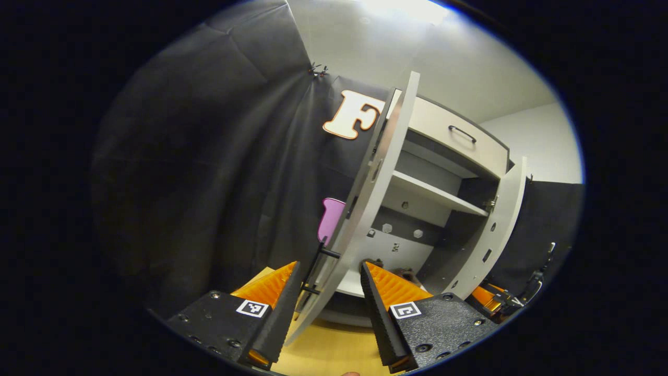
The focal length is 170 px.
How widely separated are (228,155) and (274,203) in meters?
0.339

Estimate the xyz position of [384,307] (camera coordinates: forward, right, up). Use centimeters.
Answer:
(6.9, 2.9, -7.5)

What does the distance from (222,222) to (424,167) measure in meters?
0.878

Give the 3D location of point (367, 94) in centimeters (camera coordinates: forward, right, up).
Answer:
(75.8, 18.5, 59.7)

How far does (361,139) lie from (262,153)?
0.447 meters

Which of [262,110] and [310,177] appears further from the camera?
[310,177]

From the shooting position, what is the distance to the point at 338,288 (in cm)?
46.0

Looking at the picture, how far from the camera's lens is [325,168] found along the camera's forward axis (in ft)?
2.521

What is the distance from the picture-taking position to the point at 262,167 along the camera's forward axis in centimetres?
65.0

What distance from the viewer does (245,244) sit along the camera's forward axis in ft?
2.098

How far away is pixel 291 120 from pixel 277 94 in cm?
19.4

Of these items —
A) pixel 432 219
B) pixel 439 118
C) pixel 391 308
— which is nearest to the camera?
pixel 391 308

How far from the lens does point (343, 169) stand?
2.481ft

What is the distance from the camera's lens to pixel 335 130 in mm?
756

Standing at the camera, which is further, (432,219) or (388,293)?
(432,219)

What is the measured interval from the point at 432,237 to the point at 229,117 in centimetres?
98.5

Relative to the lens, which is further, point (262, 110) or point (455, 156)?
point (262, 110)

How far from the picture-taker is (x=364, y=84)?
763 mm

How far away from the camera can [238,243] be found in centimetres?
60.2

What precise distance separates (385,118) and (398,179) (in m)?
0.218

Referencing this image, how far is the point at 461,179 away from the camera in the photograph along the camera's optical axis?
645 millimetres

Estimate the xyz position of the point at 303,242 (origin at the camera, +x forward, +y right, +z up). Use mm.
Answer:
(787, -148, -289)

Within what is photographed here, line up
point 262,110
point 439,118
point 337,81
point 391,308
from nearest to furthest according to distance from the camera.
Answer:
point 391,308, point 439,118, point 262,110, point 337,81
